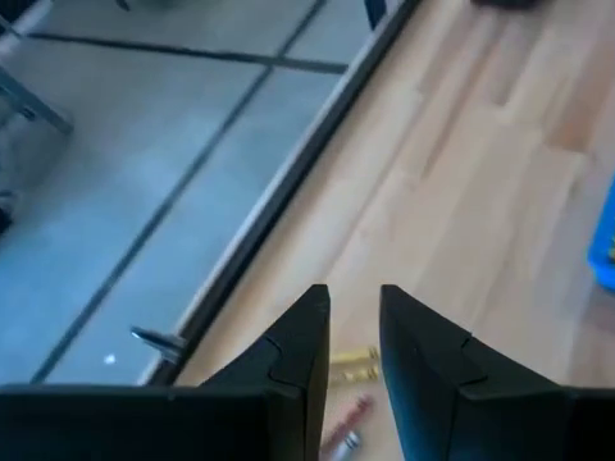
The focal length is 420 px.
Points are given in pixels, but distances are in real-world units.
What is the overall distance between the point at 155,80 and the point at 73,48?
4.583ft

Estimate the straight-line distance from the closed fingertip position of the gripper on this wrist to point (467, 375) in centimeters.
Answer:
5.0

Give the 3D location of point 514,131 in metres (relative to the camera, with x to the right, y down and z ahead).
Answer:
(0.223, -0.107, 0.440)

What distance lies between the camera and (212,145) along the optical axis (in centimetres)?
214.2

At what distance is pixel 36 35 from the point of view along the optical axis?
163.33 inches

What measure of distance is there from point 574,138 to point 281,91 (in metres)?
1.90

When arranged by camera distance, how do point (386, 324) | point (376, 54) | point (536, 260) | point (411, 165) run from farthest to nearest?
point (376, 54) → point (411, 165) → point (536, 260) → point (386, 324)

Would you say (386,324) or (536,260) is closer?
(386,324)

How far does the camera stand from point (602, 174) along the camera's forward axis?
1.241ft

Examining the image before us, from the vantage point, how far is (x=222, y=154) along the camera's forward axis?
2071 millimetres

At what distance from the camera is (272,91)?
2181 mm

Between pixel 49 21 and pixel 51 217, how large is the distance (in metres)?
2.94

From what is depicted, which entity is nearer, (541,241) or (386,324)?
(386,324)

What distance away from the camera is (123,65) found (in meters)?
3.02

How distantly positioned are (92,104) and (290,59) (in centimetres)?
151.0

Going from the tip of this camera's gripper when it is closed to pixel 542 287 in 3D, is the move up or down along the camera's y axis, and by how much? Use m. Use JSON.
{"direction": "down", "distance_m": 0.029}

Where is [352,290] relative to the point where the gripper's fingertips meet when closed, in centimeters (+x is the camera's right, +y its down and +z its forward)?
(3.3, 4.0, 31.0)

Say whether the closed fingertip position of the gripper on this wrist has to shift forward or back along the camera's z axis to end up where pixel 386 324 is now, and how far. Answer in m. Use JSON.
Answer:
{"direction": "back", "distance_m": 0.017}

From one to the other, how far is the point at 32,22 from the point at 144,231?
3492 mm

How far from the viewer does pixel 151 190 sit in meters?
2.14

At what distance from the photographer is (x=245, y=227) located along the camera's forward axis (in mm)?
506

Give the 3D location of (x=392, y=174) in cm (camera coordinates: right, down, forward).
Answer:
(9.8, -6.4, 47.3)

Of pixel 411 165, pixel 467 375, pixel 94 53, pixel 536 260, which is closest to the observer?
pixel 467 375

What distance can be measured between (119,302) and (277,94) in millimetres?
1262

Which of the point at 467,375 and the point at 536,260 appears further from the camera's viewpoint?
the point at 536,260

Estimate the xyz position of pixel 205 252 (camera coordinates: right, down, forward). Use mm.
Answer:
(-428, 95, 1763)

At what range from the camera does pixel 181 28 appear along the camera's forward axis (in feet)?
9.78
